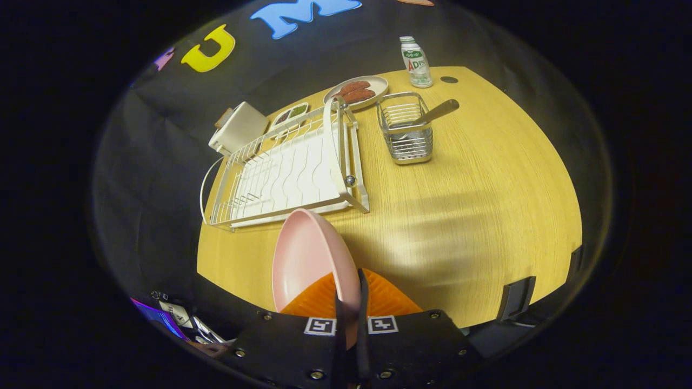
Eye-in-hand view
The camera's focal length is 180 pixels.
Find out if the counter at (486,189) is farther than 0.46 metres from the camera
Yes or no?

No.

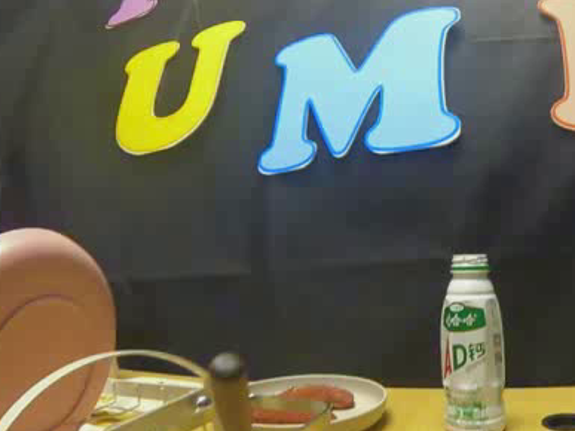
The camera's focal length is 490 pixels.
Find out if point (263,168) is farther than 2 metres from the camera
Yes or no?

No.

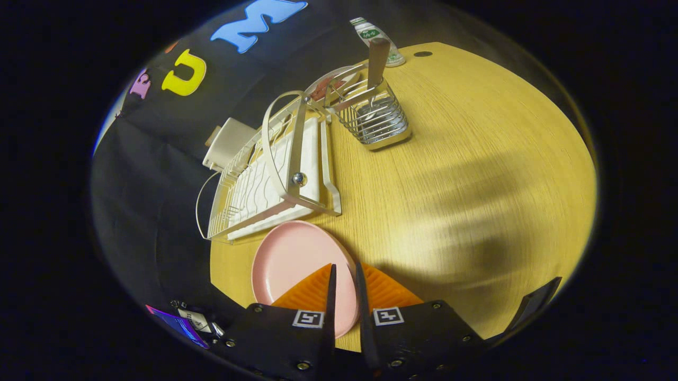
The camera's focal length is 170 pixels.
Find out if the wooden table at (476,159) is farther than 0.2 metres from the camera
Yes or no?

No.

